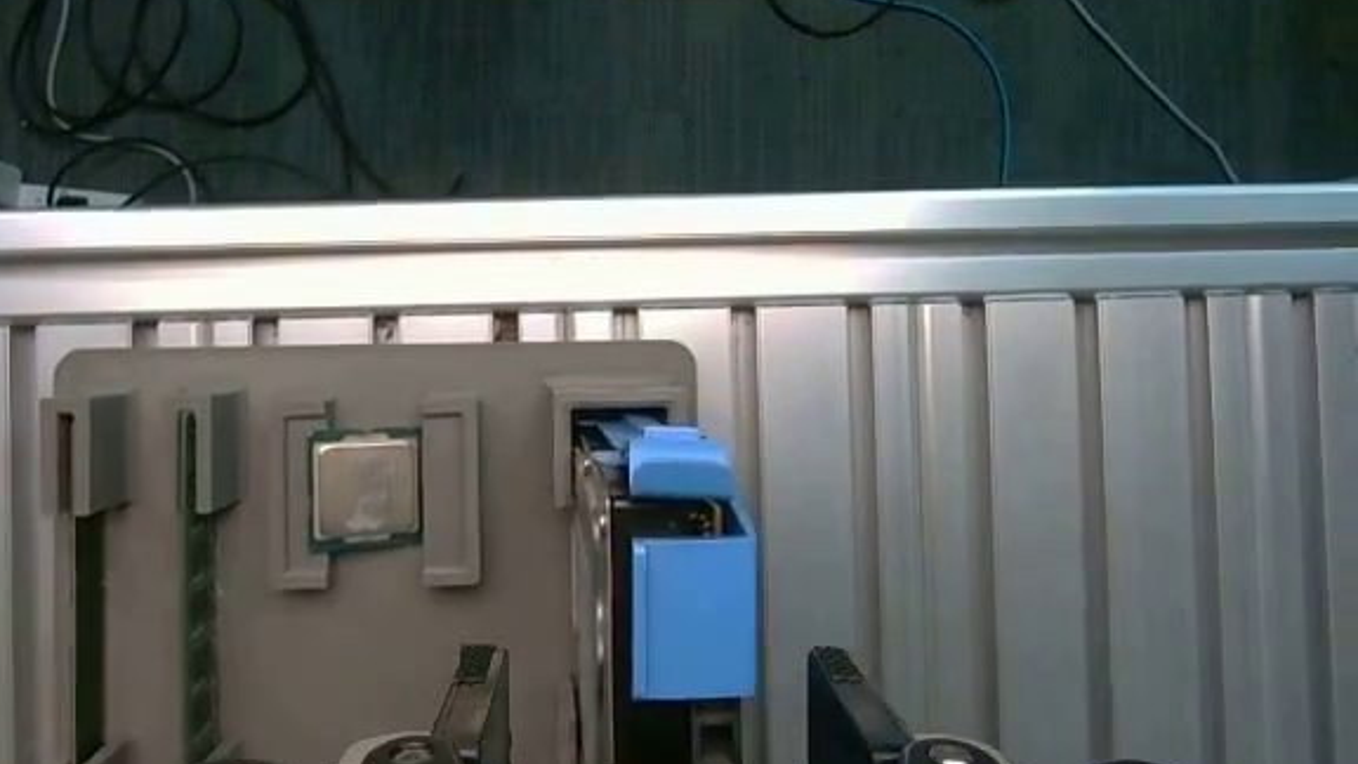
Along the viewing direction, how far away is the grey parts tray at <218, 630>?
298 millimeters
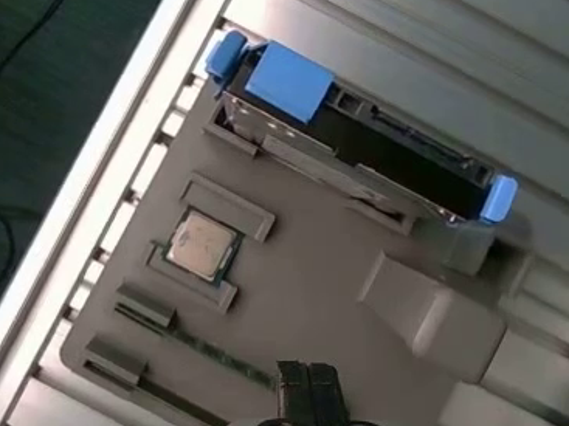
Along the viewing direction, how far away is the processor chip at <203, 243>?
358 millimeters
